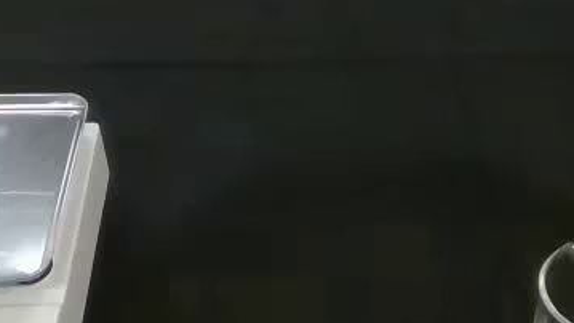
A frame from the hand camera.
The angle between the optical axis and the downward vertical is 46 deg.
